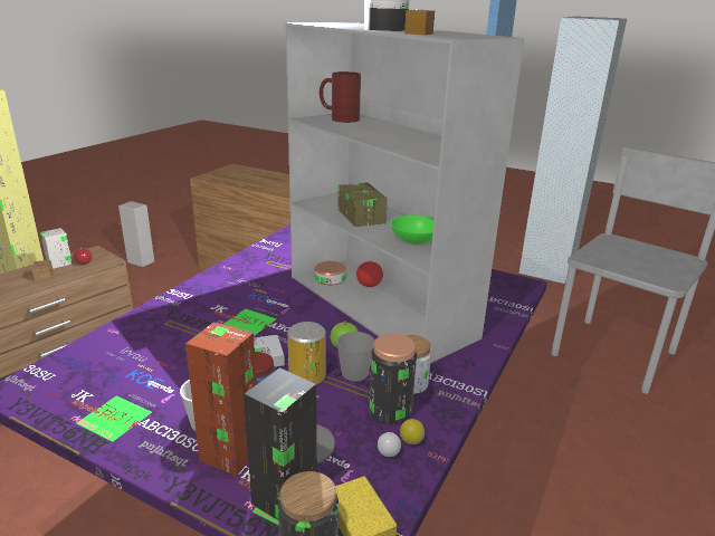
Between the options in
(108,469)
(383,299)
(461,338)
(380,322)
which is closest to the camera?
(108,469)

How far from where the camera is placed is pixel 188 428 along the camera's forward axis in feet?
3.35

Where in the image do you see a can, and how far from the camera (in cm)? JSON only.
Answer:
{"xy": [307, 351], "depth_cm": 109.7}

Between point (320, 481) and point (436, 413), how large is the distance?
0.35 m

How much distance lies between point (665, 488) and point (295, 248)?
141.6 cm

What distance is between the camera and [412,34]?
3.446ft

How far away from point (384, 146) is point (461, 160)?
17.7 cm

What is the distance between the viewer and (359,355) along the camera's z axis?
1120mm

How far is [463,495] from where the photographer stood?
1799 millimetres

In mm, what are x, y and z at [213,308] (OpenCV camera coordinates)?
(-350, 100, 1404)

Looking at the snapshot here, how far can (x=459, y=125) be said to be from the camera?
1.01 meters

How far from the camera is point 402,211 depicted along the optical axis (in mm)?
1422

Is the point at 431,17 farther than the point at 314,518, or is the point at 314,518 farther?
the point at 431,17

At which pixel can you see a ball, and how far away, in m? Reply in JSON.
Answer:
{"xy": [412, 431], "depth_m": 0.977}

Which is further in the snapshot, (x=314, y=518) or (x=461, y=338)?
(x=461, y=338)

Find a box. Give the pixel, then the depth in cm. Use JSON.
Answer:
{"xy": [362, 204], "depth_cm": 131.2}

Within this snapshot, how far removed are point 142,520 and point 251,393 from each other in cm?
116.6

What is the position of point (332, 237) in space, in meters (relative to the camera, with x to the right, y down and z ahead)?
(-0.070, -0.086, 1.601)

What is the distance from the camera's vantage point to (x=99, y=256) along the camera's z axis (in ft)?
7.33

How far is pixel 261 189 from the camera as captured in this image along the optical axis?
2.82m
